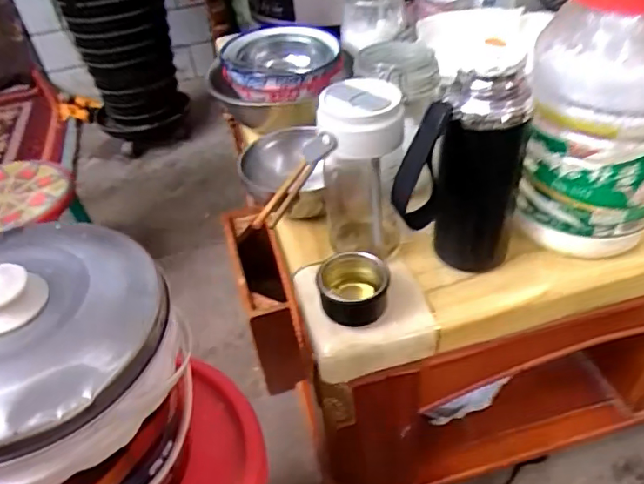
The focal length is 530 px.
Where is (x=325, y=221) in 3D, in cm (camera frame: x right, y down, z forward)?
(0.4, -2.5, 64.0)

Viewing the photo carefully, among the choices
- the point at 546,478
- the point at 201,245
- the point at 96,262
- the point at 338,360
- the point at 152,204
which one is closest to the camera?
the point at 96,262

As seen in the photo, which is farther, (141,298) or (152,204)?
(152,204)

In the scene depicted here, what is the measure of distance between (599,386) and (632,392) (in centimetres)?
4.8

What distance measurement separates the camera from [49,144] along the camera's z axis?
85.82 inches

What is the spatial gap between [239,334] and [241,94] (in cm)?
59.0

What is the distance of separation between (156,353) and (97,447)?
72 millimetres

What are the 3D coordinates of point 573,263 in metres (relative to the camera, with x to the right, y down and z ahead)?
(0.272, 0.023, 0.577)

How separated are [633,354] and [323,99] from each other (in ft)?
2.30

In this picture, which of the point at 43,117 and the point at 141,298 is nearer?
the point at 141,298

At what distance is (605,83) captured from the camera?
1.441 feet

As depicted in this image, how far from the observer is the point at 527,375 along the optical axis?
3.040ft

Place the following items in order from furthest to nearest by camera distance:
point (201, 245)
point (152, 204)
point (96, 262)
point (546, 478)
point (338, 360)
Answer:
1. point (152, 204)
2. point (201, 245)
3. point (546, 478)
4. point (338, 360)
5. point (96, 262)

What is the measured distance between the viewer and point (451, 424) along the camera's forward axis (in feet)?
2.86

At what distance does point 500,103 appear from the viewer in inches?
17.52

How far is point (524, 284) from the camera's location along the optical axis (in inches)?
22.12

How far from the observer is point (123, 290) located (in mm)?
444

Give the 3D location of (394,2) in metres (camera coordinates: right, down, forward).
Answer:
(0.113, -0.371, 0.826)

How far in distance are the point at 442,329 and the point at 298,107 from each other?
0.38 meters

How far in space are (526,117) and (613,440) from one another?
2.460ft

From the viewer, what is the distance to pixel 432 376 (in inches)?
25.45

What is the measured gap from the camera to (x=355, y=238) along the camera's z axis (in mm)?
622

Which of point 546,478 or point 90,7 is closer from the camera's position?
point 546,478
